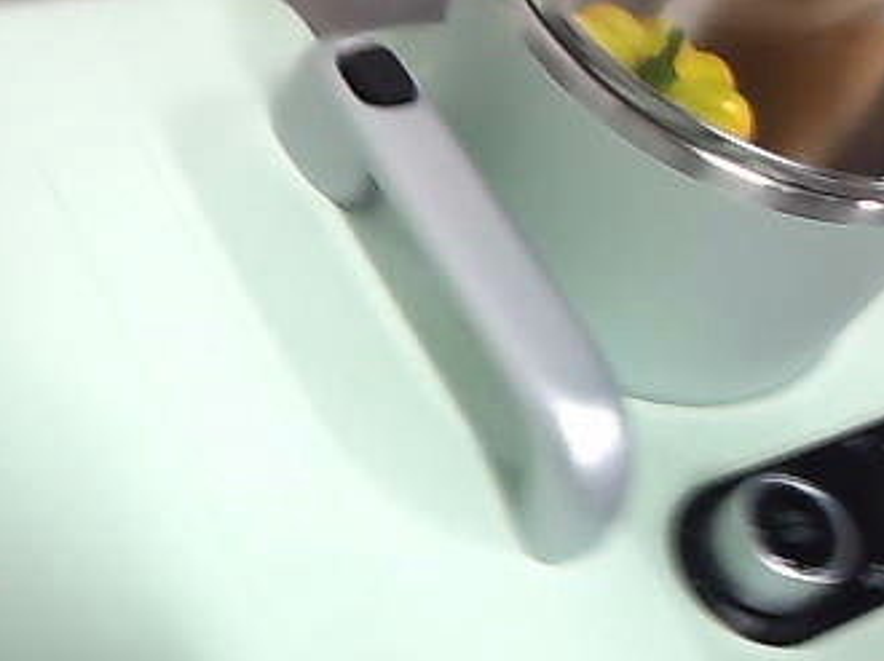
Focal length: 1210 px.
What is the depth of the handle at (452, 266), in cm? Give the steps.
Real size ≈ 13.9 cm
Edges: (318, 43), (607, 525)
Size in pixels = √((607 - 318)² + (525 - 43)²) = 562 px
Distance from the camera = focal length · real size / size in pixels = 1210 · 13.9 / 562 = 29.9 cm
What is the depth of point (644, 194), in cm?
29.9
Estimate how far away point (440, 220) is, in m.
0.279
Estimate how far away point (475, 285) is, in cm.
27.1
